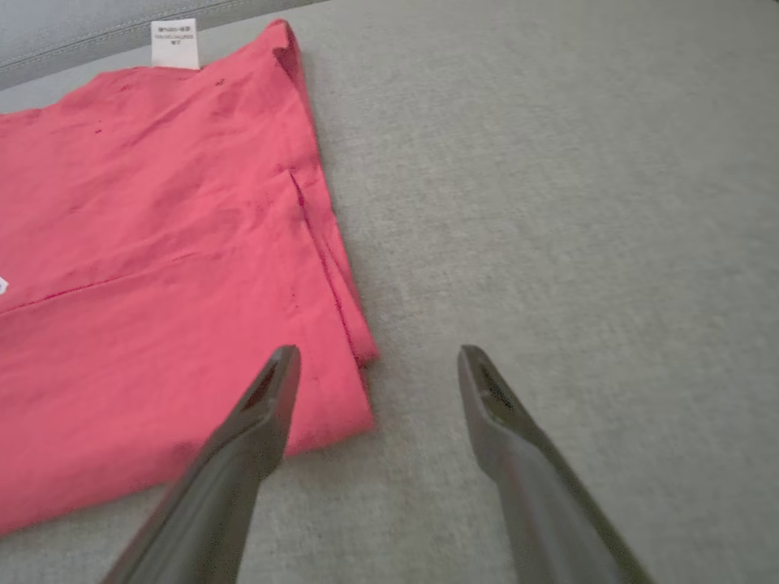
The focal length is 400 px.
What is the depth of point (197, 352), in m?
0.14
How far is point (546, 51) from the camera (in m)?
0.21
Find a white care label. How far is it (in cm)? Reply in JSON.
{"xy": [176, 53], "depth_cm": 23.2}
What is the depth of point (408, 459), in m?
0.12
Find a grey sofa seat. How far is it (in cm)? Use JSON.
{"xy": [605, 159], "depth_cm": 16.7}
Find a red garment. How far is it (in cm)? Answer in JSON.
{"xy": [101, 254], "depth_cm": 16.1}
